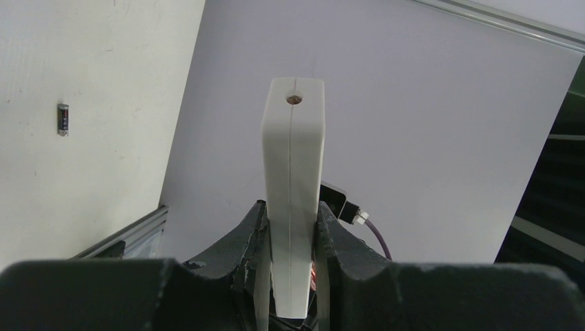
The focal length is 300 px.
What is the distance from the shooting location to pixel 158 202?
0.76 m

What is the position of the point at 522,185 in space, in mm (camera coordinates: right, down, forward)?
(585, 45, 768)

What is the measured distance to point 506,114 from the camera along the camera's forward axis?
0.73 meters

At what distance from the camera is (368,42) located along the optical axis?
28.01 inches

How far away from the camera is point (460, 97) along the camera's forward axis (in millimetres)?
727

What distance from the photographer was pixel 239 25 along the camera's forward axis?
0.71m

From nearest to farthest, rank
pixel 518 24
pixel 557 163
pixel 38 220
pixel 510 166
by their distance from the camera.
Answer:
pixel 38 220 → pixel 518 24 → pixel 510 166 → pixel 557 163

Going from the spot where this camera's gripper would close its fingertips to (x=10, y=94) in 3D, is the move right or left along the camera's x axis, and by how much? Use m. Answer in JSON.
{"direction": "left", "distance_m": 0.302}

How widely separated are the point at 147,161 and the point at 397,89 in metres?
0.60

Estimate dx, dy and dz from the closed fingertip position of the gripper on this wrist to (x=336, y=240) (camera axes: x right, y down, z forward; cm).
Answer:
(1.4, 0.4, -5.9)

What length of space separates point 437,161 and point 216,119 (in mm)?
573

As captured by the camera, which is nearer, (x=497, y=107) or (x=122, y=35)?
(x=122, y=35)

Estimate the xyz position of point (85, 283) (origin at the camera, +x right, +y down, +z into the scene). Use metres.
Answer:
(-0.023, 0.013, 0.032)

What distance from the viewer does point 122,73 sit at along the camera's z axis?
476 millimetres

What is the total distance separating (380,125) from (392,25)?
236mm

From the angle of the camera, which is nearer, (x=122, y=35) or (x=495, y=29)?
(x=122, y=35)

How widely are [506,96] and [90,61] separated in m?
0.86

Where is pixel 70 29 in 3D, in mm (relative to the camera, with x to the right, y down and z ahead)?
(-275, -168, 358)

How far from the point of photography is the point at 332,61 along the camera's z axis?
723mm

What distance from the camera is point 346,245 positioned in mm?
87

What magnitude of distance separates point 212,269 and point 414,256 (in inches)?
33.65

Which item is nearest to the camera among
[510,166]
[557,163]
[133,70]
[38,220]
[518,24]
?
[38,220]

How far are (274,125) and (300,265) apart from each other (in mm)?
72

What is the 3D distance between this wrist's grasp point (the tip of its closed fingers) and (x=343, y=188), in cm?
64.5

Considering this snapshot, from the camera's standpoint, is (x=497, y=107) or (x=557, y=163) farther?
(x=557, y=163)

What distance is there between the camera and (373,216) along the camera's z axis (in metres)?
0.80

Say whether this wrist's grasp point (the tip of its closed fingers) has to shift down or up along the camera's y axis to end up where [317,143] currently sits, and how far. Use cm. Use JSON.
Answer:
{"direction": "up", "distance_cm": 2.6}
